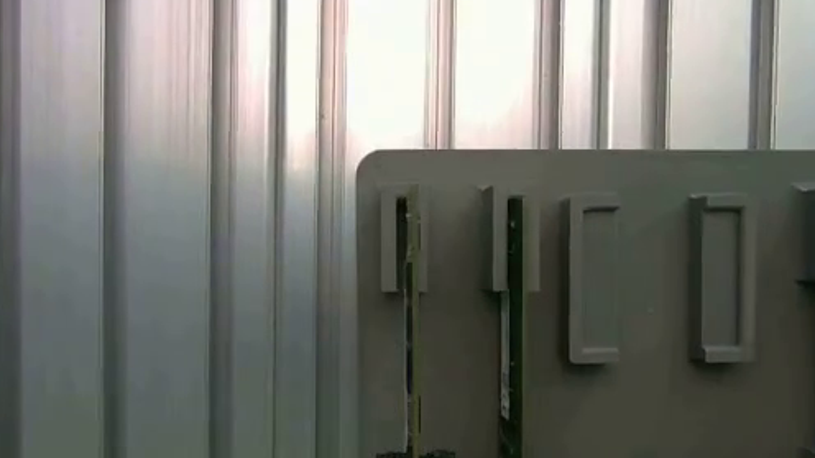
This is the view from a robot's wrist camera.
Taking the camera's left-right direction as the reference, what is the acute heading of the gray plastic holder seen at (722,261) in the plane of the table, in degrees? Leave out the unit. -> 89
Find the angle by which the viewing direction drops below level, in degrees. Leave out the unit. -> 87
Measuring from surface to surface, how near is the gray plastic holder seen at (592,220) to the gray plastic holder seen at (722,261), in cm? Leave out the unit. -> 2.5
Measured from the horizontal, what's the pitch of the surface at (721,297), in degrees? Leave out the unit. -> 4
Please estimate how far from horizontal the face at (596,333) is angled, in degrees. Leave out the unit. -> 6
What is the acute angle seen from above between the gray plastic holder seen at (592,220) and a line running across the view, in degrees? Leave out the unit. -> 89
